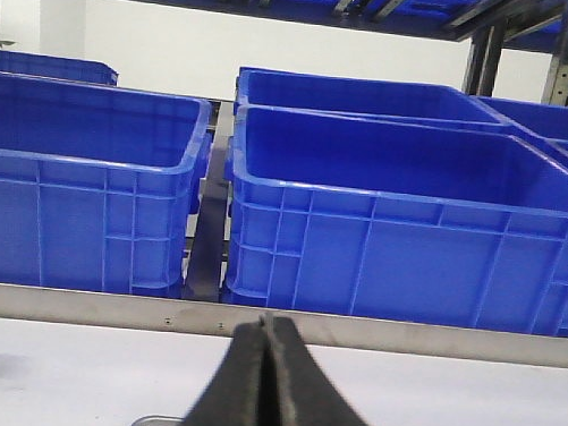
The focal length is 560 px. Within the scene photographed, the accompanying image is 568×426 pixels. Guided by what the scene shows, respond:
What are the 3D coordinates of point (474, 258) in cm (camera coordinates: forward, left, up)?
(58.9, -19.5, -4.7)

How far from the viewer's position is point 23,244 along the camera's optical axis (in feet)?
1.840

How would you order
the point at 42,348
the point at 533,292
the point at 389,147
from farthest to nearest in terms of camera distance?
1. the point at 389,147
2. the point at 533,292
3. the point at 42,348

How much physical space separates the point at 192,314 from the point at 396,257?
22.2cm

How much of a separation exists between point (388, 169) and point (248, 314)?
0.373 meters

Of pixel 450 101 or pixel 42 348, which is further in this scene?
pixel 450 101

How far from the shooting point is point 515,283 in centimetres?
60.4

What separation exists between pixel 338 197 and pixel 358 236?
49mm

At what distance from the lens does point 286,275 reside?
58.8cm

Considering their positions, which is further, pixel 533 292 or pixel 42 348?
pixel 533 292

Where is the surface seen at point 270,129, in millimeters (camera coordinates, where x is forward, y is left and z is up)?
(829, 20, 124)

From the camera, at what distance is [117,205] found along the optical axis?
21.48 inches

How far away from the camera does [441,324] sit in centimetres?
62.2

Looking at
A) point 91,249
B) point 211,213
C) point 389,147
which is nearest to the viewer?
point 91,249

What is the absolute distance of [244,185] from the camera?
54.4 cm

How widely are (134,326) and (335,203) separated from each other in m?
0.249

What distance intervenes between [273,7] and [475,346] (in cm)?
141.4

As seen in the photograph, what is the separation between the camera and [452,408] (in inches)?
20.80

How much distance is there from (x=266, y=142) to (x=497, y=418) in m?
0.481

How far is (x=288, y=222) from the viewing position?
560mm

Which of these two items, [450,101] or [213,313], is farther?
[450,101]

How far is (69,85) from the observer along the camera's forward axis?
2.597 ft

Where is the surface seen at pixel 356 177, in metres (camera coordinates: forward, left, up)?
(0.862, -0.111, 0.055)
